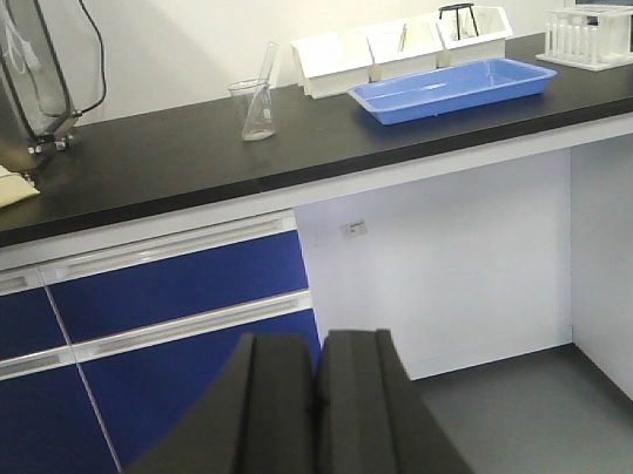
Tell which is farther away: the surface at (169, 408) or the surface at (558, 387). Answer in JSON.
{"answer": "surface at (558, 387)"}
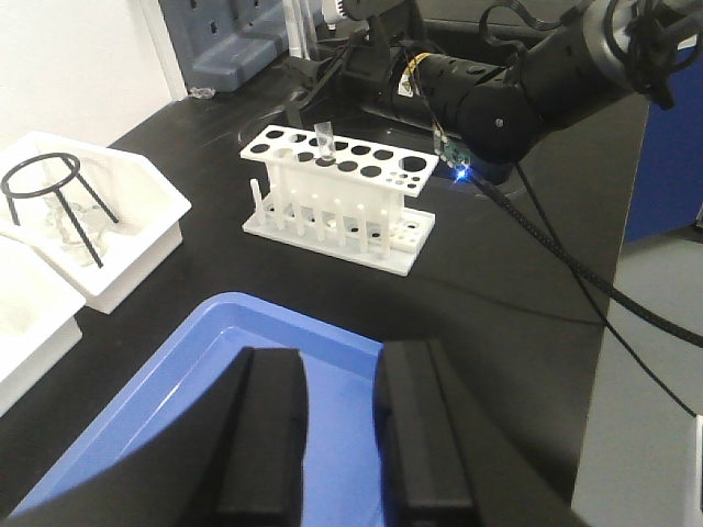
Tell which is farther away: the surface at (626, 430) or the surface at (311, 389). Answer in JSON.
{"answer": "surface at (626, 430)"}
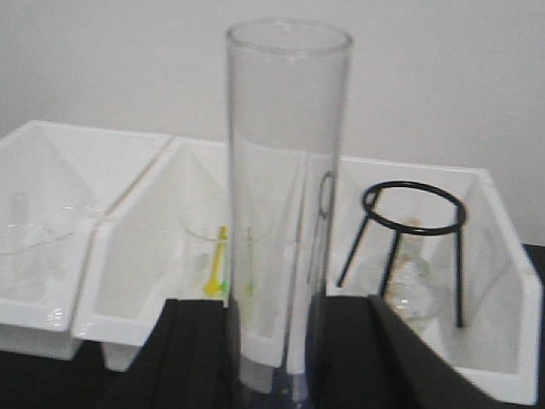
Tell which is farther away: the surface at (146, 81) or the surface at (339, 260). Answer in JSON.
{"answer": "surface at (146, 81)"}
